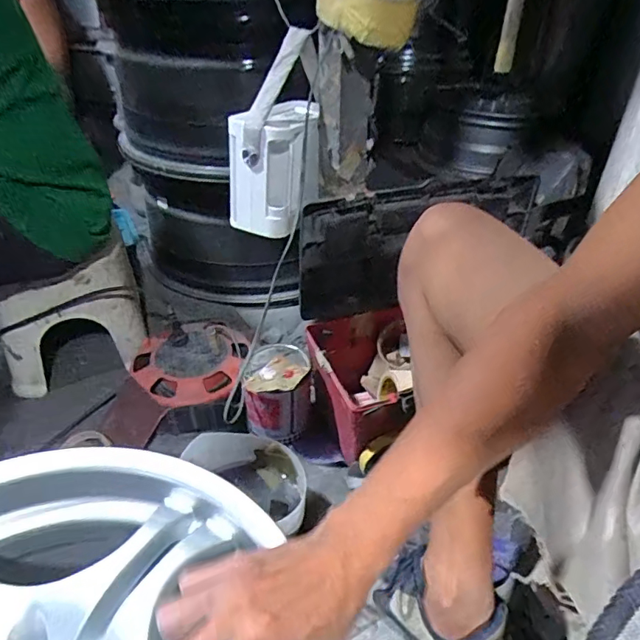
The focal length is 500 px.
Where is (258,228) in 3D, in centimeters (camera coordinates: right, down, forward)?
(-8.8, -13.0, 71.3)

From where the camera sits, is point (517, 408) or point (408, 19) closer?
point (517, 408)

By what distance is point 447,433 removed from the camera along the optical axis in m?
0.360

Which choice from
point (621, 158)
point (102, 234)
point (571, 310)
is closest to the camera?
point (571, 310)

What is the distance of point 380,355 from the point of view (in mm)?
836

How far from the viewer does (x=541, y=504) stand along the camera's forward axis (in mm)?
410

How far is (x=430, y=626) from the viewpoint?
0.502 meters

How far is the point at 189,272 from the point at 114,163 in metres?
0.467

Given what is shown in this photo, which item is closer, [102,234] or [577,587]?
[577,587]

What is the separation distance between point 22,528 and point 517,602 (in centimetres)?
55.0

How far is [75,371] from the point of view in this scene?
2.882 ft

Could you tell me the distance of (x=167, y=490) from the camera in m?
0.478

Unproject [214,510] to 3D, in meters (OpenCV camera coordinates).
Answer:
(-0.099, 0.178, 0.466)

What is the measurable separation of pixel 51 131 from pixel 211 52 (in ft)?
0.872

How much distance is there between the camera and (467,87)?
1.579 m

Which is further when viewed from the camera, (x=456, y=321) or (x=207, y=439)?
(x=207, y=439)

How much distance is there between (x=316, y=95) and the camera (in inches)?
26.55

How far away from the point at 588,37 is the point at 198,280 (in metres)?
1.305

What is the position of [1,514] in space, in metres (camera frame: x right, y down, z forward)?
(-0.301, 0.184, 0.472)

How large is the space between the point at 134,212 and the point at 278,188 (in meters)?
0.741

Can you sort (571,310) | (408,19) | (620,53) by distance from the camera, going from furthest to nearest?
(620,53)
(408,19)
(571,310)

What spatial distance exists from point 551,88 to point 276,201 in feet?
3.719

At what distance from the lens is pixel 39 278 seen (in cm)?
74.0
